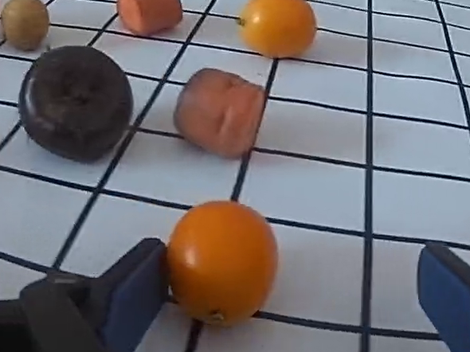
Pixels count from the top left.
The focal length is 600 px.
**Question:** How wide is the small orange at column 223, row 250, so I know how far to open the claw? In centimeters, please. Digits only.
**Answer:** 2.5

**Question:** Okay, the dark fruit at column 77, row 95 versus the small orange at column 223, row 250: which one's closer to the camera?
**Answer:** small orange

